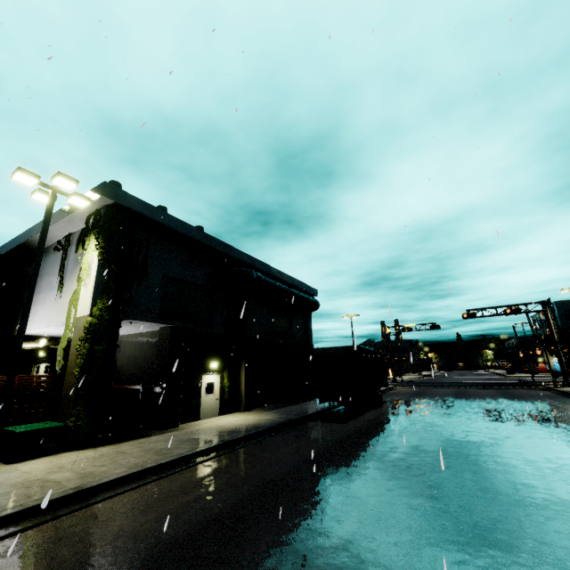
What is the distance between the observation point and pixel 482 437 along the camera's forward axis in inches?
446

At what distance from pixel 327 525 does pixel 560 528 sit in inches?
161

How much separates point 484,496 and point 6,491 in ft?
36.4

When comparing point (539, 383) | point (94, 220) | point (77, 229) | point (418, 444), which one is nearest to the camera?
point (418, 444)

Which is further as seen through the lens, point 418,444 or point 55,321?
point 55,321

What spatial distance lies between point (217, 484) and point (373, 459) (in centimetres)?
491

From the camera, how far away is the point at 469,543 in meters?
4.70

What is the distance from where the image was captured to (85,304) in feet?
38.6

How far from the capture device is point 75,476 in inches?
301

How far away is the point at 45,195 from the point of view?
38.1 feet

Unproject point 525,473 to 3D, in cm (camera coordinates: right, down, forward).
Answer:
(640, 501, 757)

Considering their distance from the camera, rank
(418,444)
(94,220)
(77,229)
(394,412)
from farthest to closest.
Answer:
(394,412) → (77,229) → (94,220) → (418,444)

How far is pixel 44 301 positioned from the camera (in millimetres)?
15172

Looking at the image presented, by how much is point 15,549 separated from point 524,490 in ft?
33.9

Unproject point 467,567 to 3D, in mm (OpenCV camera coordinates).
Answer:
(2651, 4116, 4148)

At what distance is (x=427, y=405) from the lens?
67.7ft

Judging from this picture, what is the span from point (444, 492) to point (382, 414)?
37.8 feet

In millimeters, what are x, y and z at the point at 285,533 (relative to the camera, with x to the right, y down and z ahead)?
(8, 4497, 5148)

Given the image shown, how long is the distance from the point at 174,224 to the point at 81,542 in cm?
1299

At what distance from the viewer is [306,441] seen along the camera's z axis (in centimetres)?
1166

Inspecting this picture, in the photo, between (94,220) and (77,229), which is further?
(77,229)

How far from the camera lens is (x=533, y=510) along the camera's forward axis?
18.6 ft

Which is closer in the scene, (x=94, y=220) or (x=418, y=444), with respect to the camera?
(x=418, y=444)
